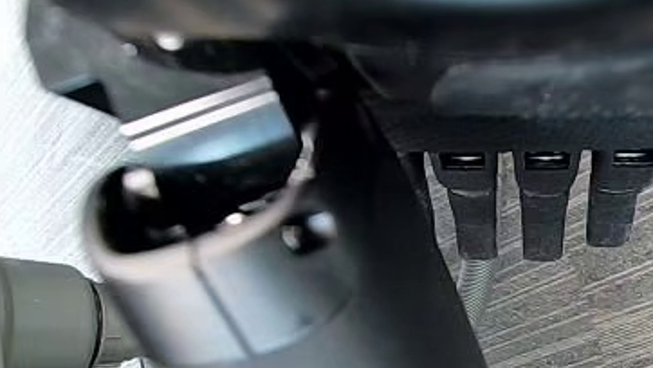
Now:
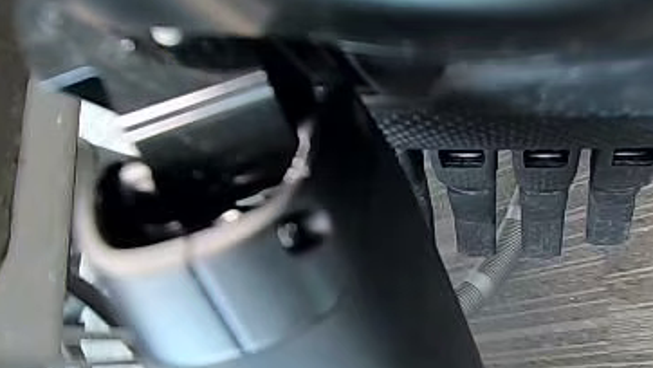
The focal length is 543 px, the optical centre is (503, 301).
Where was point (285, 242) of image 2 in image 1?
on the gripper
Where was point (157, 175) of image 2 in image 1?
on the gripper
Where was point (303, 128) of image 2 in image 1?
on the gripper
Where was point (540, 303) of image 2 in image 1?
[519, 333]
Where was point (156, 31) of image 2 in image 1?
on the gripper
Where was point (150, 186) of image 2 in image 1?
on the gripper
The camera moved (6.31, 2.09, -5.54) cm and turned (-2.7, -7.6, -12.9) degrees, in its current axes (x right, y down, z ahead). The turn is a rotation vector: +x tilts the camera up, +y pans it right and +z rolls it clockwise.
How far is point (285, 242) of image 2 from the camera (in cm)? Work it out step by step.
Same point in image 1: it moves with the camera, so can't triangulate
Estimated depth ≈ 4.7 cm
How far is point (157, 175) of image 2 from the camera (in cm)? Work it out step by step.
Same point in image 1: it moves with the camera, so can't triangulate
Estimated depth ≈ 5.2 cm
